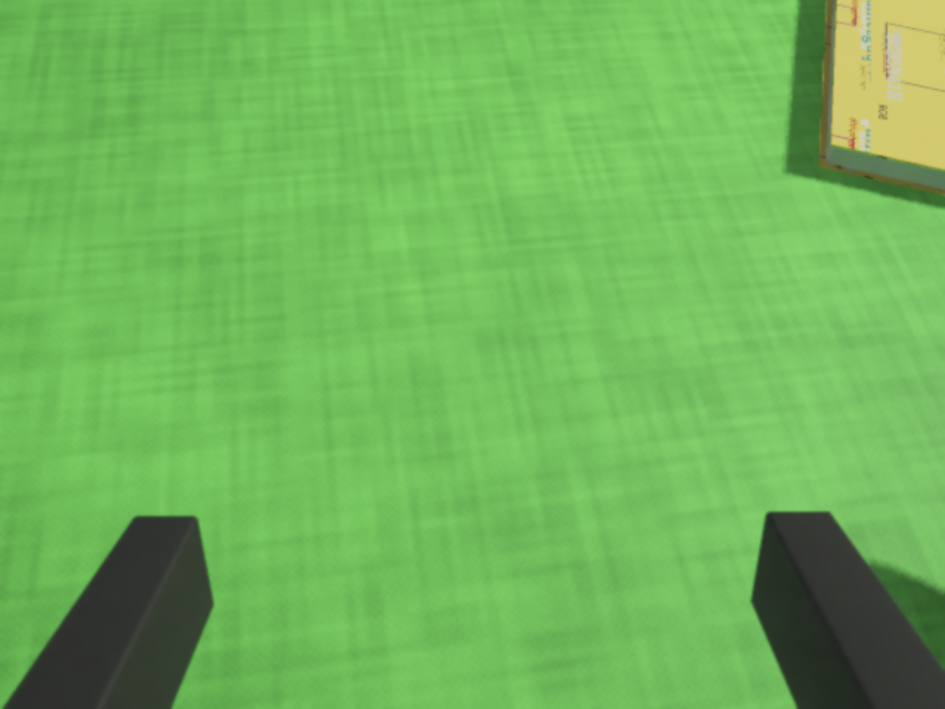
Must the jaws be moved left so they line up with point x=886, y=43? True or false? false
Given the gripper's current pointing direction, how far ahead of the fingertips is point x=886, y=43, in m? 0.205 m
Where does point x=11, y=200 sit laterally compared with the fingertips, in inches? left: 5.3 in
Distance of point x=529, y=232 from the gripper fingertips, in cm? 14.0 cm
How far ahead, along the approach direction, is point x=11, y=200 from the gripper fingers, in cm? 13.8 cm
